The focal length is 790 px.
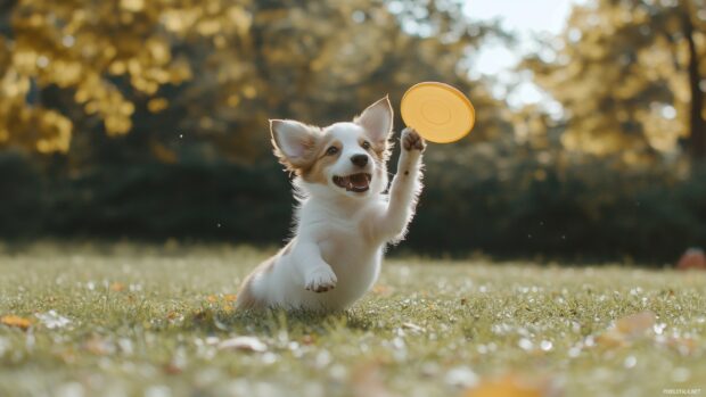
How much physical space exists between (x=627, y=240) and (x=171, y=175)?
11412 millimetres

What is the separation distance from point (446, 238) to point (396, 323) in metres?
13.8

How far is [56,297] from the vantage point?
588 centimetres

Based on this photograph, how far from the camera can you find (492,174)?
17828mm

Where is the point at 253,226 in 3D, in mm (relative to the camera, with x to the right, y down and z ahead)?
(-2519, 720, 19891)

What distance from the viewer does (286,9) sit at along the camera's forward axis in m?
21.8

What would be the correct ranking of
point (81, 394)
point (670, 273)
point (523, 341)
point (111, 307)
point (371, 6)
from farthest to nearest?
point (371, 6)
point (670, 273)
point (111, 307)
point (523, 341)
point (81, 394)

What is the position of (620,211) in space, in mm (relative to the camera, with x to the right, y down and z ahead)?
(5595, 262, 16484)

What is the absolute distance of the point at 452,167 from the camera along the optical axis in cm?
1852

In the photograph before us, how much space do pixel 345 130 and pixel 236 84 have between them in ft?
42.8

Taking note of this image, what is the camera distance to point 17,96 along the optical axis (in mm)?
14094

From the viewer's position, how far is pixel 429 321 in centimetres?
459

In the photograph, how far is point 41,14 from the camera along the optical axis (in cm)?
1314

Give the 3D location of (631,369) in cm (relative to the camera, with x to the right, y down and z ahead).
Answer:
(108, 66, 306)

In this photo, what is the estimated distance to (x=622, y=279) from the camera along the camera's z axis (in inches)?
366

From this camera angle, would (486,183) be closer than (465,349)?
No

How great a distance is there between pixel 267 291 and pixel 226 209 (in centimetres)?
1535

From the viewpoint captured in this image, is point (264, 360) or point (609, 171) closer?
point (264, 360)

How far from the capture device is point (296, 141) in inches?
208

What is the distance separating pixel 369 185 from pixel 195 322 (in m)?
1.41

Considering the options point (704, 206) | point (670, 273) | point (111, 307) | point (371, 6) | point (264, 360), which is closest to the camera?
point (264, 360)

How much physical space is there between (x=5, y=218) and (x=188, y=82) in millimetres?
6053

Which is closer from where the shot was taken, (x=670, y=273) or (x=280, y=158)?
(x=280, y=158)
